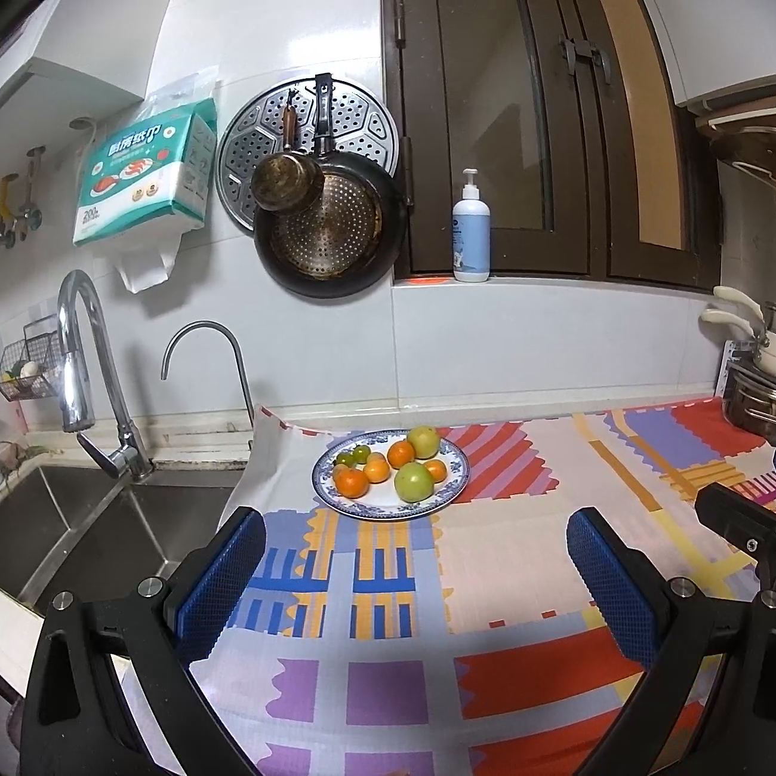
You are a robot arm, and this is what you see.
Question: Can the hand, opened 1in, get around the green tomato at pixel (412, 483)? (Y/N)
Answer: N

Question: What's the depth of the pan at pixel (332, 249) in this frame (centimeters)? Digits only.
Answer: 46.9

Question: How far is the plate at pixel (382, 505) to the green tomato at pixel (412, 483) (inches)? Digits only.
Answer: 1.9

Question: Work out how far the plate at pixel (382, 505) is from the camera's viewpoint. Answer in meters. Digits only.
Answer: 0.444

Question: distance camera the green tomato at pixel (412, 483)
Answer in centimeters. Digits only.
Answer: 43.3

